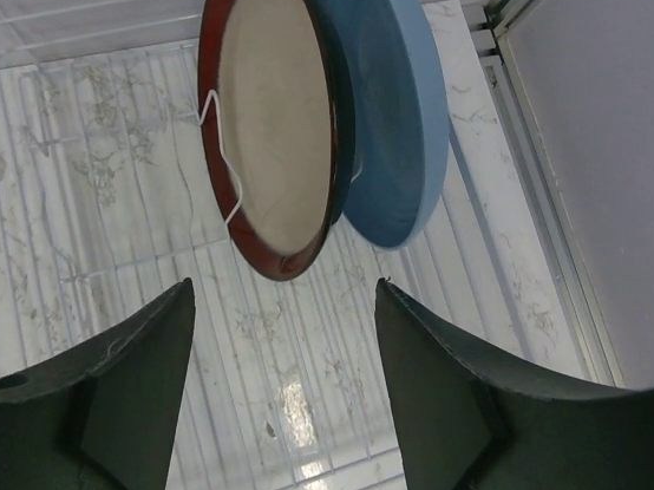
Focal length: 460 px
from the camera's view, the red-rimmed plate at (272,57) is, relative to the dish rack at (85,210), on the right.
Vertical direction in the photo, the dish rack at (85,210) to the red-rimmed plate at (272,57): up.
